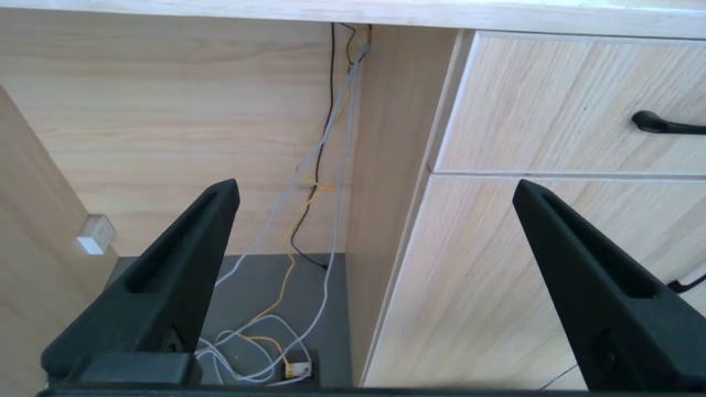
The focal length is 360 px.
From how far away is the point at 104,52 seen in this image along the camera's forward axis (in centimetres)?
64.9

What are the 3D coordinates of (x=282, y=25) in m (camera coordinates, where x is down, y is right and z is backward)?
(-0.337, -0.128, -0.639)

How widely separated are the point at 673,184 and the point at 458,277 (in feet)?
0.834

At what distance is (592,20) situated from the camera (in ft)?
0.794

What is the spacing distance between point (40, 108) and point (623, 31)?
0.966m

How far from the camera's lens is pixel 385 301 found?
516 mm

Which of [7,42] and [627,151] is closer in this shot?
[627,151]

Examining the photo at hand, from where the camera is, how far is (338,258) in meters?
1.131

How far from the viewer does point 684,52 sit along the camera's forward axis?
26.5cm

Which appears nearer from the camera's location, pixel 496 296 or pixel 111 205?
pixel 496 296

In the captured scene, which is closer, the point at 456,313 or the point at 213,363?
the point at 456,313

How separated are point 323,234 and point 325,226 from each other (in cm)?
3.7

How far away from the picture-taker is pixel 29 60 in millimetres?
653

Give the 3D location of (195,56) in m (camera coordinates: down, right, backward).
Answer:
(-0.293, -0.295, -0.664)

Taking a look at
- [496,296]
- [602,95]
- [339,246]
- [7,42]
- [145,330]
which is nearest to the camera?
[145,330]

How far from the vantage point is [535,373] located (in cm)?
73.0

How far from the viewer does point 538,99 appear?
0.951 feet

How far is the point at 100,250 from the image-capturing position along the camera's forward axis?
3.138 ft

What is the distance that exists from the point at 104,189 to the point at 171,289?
1.022 meters

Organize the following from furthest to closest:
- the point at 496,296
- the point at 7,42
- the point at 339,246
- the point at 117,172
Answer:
the point at 339,246 > the point at 117,172 > the point at 7,42 > the point at 496,296

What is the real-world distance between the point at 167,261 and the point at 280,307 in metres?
0.990

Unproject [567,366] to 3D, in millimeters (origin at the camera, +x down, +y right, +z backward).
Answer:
(298, 416, -703)
